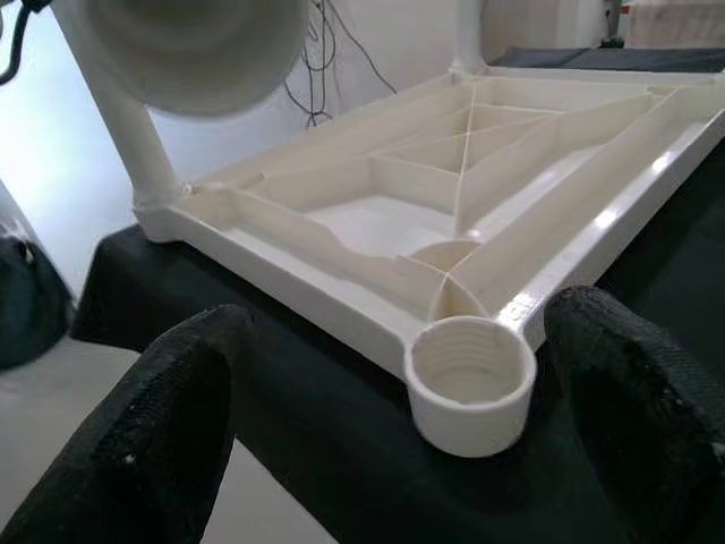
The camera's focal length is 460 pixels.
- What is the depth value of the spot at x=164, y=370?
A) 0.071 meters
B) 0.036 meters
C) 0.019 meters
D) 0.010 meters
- A
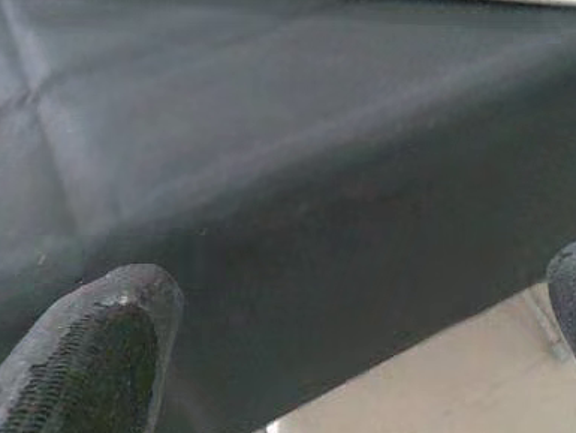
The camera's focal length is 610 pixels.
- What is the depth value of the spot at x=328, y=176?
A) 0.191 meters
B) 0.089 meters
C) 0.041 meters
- A
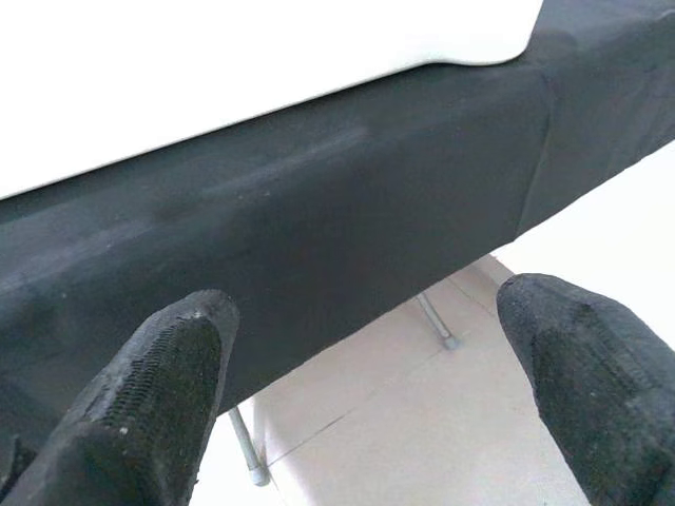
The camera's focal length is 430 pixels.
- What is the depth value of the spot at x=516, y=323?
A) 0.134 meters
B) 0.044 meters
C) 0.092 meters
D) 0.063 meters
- C
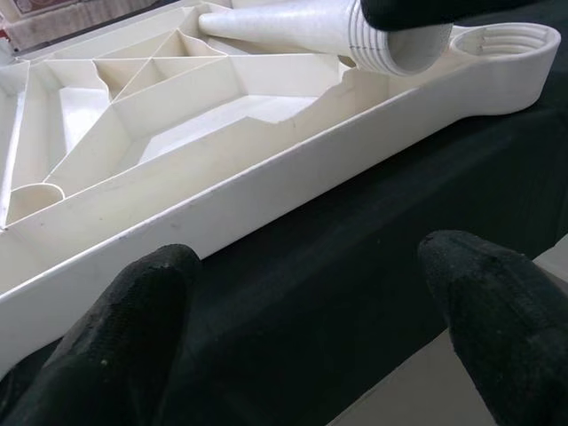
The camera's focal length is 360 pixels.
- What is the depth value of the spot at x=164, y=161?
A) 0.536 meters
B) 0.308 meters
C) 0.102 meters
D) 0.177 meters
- D
